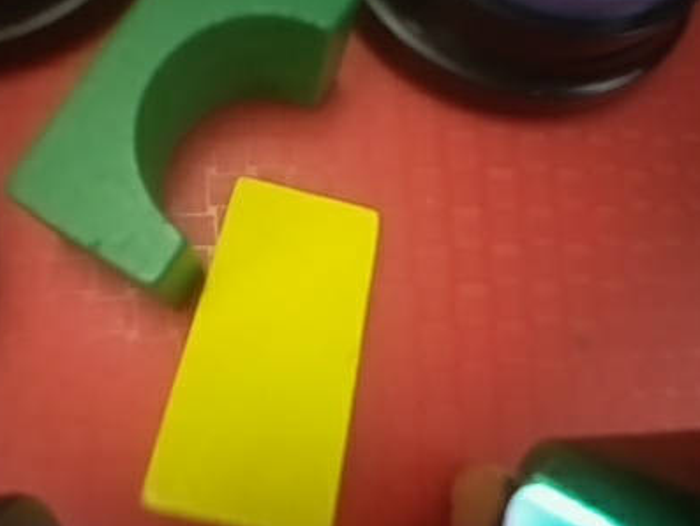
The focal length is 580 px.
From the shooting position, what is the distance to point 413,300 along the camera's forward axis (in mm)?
122

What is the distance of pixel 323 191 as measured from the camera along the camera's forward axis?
4.83 inches

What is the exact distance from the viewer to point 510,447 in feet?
0.395

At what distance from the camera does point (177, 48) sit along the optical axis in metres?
0.094

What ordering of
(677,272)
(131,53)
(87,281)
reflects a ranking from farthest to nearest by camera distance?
(677,272) → (87,281) → (131,53)

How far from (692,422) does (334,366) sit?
8.6 cm

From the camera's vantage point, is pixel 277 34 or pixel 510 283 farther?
pixel 510 283

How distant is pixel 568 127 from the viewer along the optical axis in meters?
0.136

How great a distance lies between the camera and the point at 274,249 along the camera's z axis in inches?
4.28

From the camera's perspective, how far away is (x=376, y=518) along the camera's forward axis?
11.2cm

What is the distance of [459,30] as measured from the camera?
0.386ft

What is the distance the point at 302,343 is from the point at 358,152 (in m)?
0.045

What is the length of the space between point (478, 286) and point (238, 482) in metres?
0.065

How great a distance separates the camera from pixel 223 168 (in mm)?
120

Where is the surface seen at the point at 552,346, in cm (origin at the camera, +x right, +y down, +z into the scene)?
(4.3, 1.8, 12.6)

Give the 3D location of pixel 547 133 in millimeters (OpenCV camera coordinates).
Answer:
(44, -29, 135)

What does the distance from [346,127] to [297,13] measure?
32 mm

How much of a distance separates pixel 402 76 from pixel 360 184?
0.026 metres

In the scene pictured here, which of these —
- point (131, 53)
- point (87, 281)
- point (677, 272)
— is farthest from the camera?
point (677, 272)

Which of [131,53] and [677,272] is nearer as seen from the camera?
[131,53]

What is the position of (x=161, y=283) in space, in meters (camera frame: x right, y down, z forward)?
(-0.029, 0.003, 0.088)

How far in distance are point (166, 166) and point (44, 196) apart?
0.107 ft

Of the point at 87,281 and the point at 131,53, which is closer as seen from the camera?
the point at 131,53
